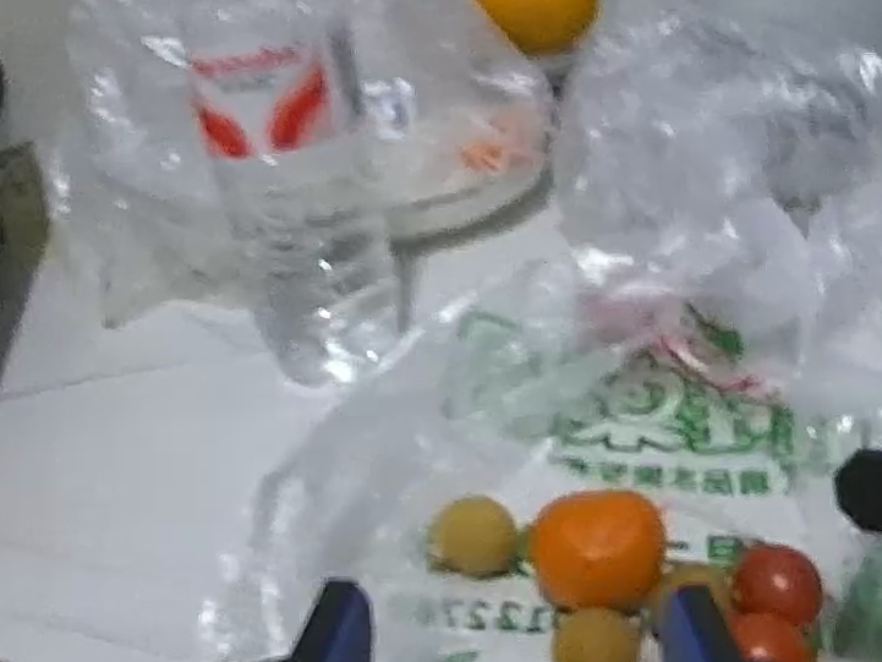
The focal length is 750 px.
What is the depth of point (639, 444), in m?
0.279
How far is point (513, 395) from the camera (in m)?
0.273
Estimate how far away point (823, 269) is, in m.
0.281
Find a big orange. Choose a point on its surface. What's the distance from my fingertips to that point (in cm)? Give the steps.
Where the fingertips would meet: at (506, 613), depth ~ 13.1 cm
Big orange: at (592, 545), depth ~ 20.4 cm
Ahead = object depth - fingertip depth = 20.4 - 13.1 = 7.3 cm
Right of the fingertips ~ 2.3 cm
Down from the fingertips ~ 0.0 cm
Distance = sqrt(ahead**2 + right**2 + down**2) = sqrt(7.3**2 + 2.3**2 + 0.0**2) = 7.7 cm
